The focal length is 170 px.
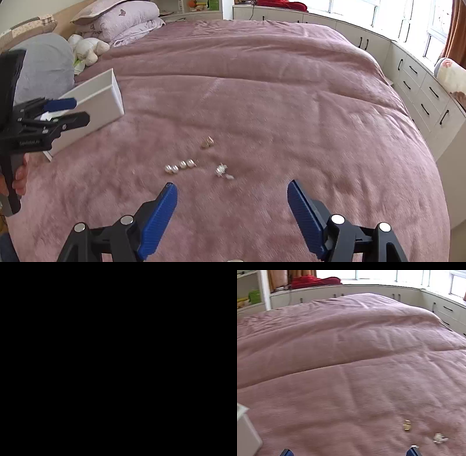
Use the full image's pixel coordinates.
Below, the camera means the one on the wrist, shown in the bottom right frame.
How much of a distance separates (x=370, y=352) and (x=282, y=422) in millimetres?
320

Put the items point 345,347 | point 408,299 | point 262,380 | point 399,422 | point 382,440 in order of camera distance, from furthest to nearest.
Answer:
point 408,299 → point 345,347 → point 262,380 → point 399,422 → point 382,440

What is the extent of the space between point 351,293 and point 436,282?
5.389 ft

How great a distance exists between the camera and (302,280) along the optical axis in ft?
5.66

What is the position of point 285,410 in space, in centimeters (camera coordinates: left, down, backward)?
(13.7, 9.4, -32.7)

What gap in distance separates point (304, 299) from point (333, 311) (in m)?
0.90

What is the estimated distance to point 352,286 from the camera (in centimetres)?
177.2

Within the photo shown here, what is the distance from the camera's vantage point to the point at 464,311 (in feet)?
4.65

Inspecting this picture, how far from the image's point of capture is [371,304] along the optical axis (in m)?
1.03

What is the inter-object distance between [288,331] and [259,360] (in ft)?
0.60

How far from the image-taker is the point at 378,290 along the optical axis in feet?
6.17

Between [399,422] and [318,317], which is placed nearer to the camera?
[399,422]

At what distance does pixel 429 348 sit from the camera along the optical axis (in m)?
0.56

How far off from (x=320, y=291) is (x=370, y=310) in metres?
1.15

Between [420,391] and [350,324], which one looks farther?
[350,324]

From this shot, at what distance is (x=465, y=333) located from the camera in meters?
1.45

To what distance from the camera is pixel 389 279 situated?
248.9 cm

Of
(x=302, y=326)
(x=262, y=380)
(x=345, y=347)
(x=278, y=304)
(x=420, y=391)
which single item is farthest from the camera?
(x=278, y=304)

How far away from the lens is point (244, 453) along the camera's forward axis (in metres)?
0.22

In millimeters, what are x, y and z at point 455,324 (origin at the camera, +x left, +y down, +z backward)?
(-1080, -477, -1561)

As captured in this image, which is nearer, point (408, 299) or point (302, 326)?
point (302, 326)

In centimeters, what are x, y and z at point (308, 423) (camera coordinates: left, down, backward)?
(8.2, 11.0, -29.9)

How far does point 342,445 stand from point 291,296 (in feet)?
5.58
